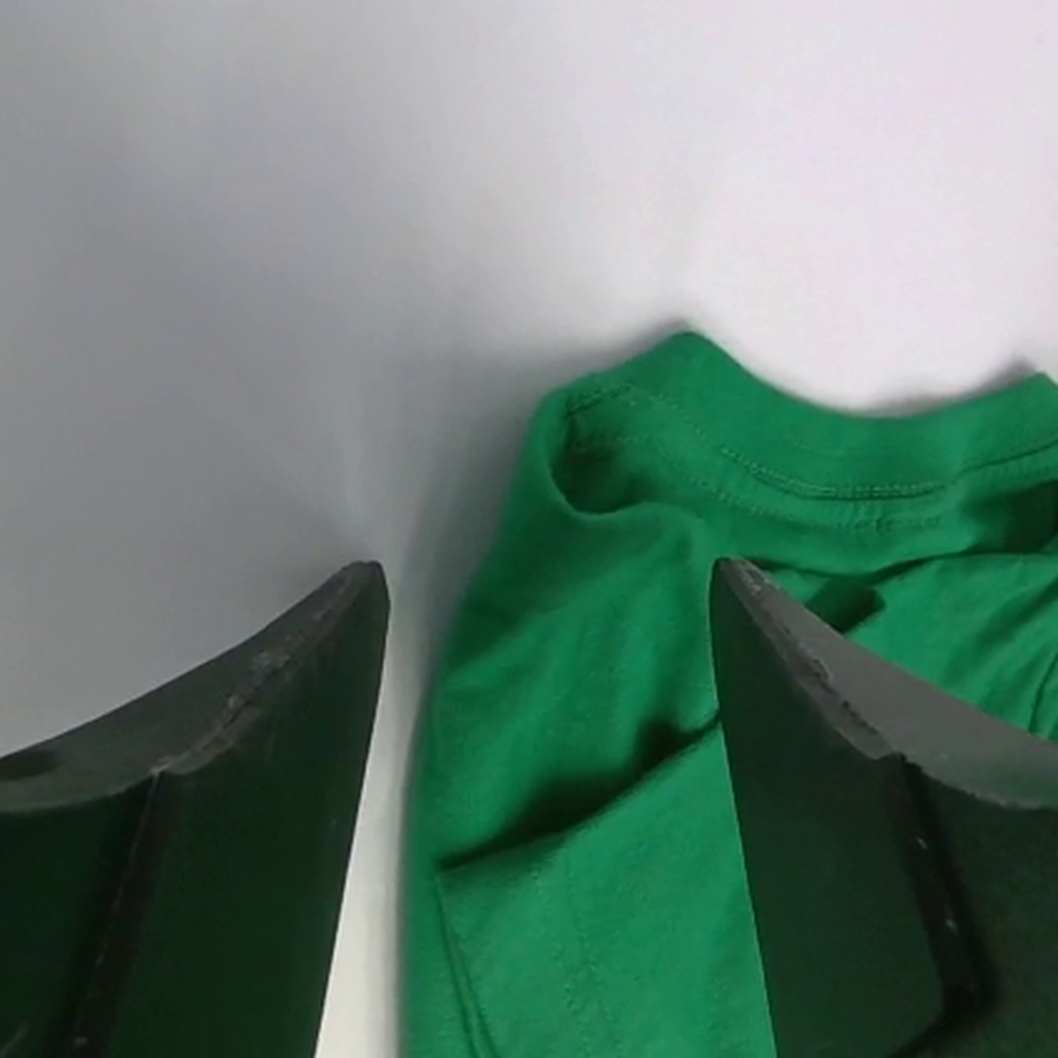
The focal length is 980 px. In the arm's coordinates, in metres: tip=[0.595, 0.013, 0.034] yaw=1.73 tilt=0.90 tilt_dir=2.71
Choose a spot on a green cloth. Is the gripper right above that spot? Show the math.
Green cloth: pixel (581, 922)
Where the gripper would land: (515, 560)
Gap right in the picture ≈ 0.011 m
Gap up in the picture ≈ -0.068 m
Picture right, in the arm's axes = (cos(yaw), sin(yaw)) = (cos(1.73), sin(1.73)) = (-0.159, 0.987)
Picture up, in the arm's axes = (-sin(yaw), cos(yaw)) = (-0.987, -0.159)
Move = gap right * picture right + gap up * picture up = 0.011 * (-0.159, 0.987) + (-0.068) * (-0.987, -0.159) = (0.065, 0.022) m
New position = tip + move = (0.595, 0.013) + (0.065, 0.022) = (0.660, 0.035) m
Distance to move = sqrt(0.065^2 + 0.022^2) = 0.069 m
Lined up (within 0.02 m)? 0.069 >= 0.02, so no
